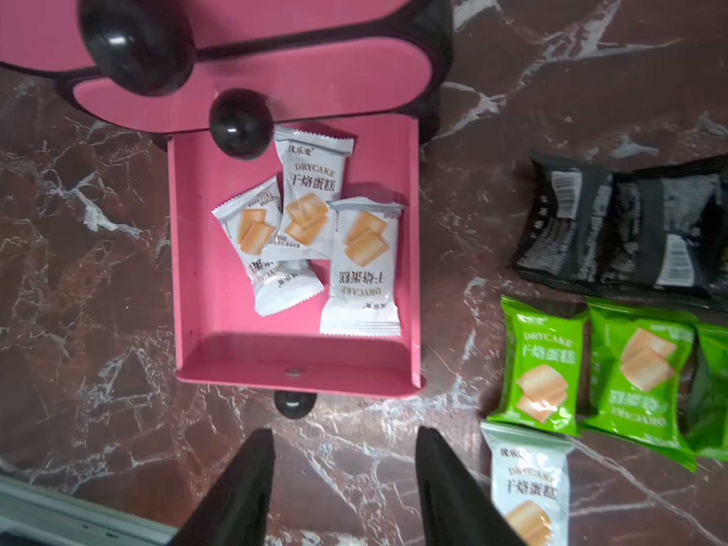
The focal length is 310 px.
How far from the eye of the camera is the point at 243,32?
0.106 meters

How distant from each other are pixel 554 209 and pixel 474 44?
4.87 inches

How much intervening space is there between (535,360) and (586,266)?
0.061 meters

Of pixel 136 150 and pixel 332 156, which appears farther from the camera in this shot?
pixel 136 150

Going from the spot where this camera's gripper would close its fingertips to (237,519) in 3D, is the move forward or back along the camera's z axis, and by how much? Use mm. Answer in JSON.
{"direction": "back", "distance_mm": 32}

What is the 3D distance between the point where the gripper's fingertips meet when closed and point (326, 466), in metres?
0.171

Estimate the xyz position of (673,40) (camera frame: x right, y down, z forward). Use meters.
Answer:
(0.194, -0.137, 0.205)

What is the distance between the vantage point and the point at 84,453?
10.79 inches

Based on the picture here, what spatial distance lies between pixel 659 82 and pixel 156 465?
464 millimetres

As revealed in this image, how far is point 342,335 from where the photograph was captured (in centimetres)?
23.1

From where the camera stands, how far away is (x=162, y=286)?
261 millimetres

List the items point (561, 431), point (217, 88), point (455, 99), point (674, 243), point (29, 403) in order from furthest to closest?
point (29, 403) > point (455, 99) > point (561, 431) > point (674, 243) > point (217, 88)

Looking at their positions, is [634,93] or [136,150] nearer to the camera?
[634,93]

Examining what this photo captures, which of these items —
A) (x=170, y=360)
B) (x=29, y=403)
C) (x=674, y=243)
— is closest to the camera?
(x=674, y=243)

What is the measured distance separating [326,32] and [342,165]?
104mm

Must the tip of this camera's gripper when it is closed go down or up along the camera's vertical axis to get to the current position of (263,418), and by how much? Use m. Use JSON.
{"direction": "down", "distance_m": 0.062}

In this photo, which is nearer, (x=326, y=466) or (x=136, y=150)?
(x=326, y=466)

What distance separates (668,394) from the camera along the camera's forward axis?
0.612 feet

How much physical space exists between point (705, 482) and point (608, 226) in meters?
0.158

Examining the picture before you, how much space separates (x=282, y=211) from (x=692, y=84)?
27.2 cm

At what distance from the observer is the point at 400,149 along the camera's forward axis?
209 millimetres

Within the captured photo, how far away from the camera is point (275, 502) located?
24.6cm

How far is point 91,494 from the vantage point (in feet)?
0.895

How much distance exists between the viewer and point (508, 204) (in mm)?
220

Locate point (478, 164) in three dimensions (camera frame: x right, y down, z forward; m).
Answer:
(0.080, -0.072, 0.222)

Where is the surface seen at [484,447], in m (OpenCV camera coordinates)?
(0.083, 0.114, 0.223)

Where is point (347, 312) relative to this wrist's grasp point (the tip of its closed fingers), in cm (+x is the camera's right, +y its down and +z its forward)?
(-0.6, -2.5, 11.4)
